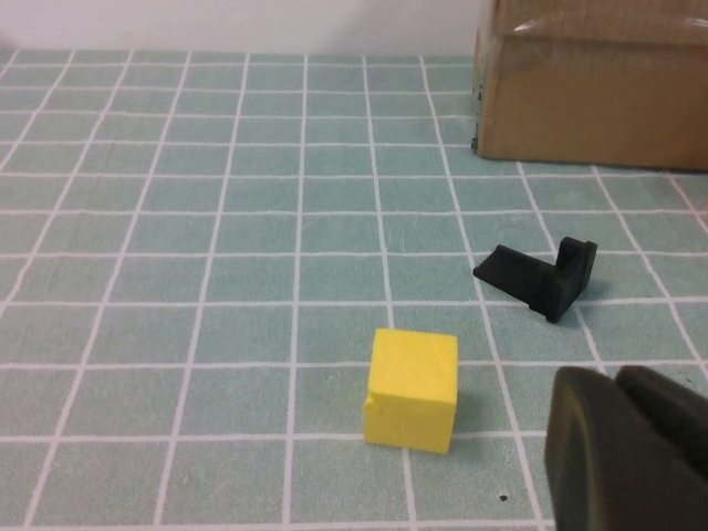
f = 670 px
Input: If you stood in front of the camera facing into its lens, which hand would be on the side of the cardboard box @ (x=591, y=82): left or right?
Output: left
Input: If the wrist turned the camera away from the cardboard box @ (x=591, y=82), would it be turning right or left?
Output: left
